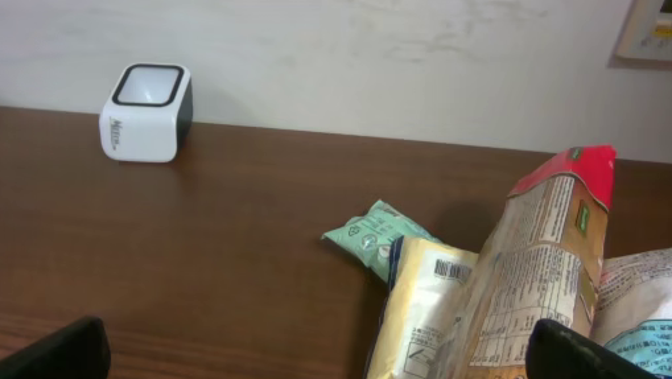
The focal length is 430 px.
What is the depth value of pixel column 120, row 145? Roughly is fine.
50 centimetres.

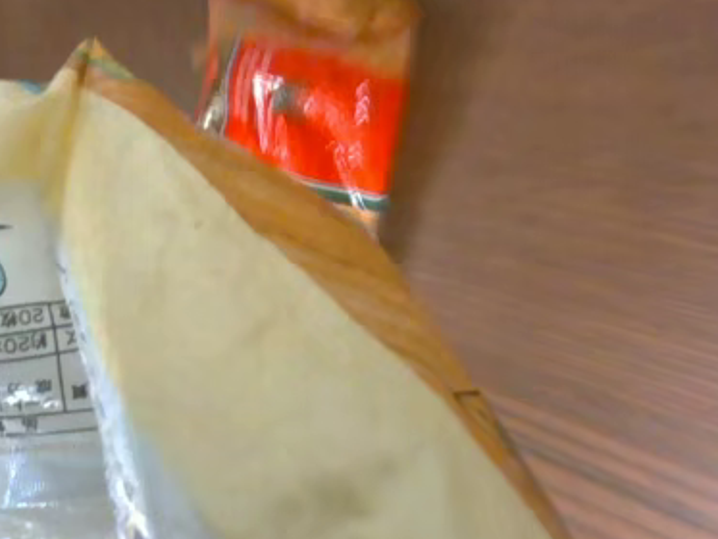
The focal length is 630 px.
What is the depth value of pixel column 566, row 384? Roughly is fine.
21 centimetres.

